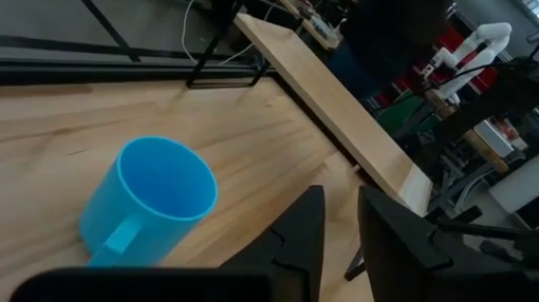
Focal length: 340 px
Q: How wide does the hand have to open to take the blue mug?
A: about 7.6 cm
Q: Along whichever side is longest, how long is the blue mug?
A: about 11.5 cm
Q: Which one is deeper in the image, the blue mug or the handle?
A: the blue mug
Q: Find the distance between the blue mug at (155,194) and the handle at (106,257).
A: about 10.0 cm
